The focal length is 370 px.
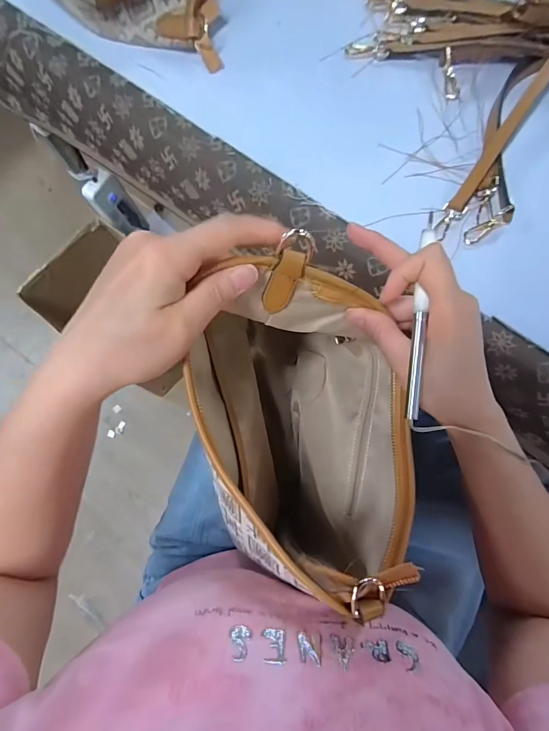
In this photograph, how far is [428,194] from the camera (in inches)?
15.06

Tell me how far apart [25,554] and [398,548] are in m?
0.273

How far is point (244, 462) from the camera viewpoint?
301 mm

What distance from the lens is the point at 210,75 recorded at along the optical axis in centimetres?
45.5

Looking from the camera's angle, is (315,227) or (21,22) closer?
(315,227)

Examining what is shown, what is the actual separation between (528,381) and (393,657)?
0.268m

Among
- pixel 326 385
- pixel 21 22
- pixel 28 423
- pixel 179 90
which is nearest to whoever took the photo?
pixel 28 423

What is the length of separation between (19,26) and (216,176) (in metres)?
0.293

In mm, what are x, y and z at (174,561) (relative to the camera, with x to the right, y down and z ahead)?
(-110, 225, 412)

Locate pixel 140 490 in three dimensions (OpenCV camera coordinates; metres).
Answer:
(-0.378, 0.368, 1.079)

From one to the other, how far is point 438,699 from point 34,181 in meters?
1.608

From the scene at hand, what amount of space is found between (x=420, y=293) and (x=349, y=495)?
18.5 cm

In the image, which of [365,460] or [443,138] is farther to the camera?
[443,138]

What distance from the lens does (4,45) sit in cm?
50.2

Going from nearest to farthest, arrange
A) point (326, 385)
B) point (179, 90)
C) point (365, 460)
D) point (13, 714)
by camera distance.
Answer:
1. point (13, 714)
2. point (365, 460)
3. point (326, 385)
4. point (179, 90)

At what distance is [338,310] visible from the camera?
0.282 metres

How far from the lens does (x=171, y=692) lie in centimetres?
17.0

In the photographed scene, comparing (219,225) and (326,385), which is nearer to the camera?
(219,225)

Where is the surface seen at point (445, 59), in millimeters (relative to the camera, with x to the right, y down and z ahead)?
(185, -320, 415)

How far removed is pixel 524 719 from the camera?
200mm

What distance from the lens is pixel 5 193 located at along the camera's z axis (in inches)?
51.98

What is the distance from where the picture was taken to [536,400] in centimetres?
34.1

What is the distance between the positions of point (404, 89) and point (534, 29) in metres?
0.139
